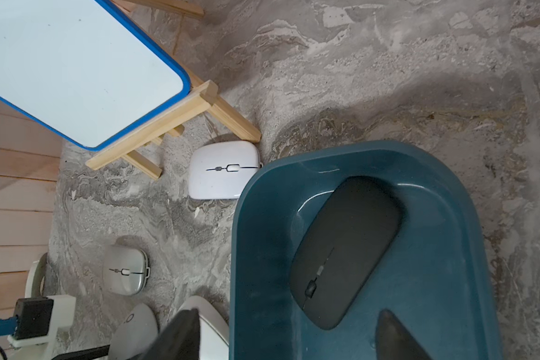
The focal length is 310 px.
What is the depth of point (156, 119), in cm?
30.4
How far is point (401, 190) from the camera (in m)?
0.23
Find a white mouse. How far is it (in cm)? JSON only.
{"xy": [127, 270], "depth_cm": 41.9}
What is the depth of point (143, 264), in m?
0.42
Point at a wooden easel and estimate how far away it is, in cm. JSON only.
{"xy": [204, 101], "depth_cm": 26.2}
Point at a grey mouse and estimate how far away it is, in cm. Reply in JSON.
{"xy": [355, 226], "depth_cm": 23.2}
